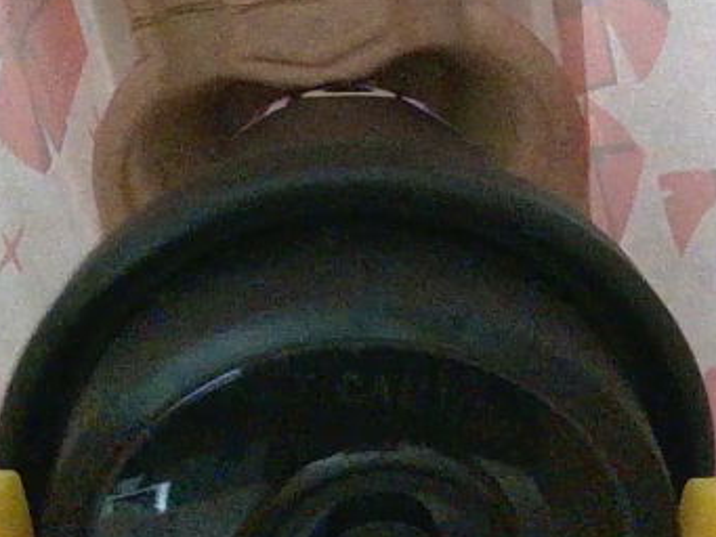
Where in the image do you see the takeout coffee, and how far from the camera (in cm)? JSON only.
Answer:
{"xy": [360, 462], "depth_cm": 7.9}

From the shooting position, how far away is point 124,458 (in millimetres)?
79

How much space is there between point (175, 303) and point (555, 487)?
42 mm

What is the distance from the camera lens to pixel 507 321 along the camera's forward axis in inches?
3.07

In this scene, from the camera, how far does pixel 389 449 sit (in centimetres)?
7.8

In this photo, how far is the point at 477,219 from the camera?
0.086 meters

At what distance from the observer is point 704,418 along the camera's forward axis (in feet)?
0.314

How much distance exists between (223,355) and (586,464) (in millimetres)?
36

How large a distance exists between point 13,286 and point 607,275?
10.1 centimetres

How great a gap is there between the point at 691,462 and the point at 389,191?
4.8 centimetres

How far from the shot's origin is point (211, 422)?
7.8 centimetres

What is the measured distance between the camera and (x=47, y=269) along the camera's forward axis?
0.152 metres

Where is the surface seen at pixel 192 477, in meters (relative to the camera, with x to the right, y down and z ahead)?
(-0.016, 0.020, 0.080)

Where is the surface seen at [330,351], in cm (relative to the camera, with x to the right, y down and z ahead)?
(-0.2, 0.7, 7.6)

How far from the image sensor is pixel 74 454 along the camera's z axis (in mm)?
80
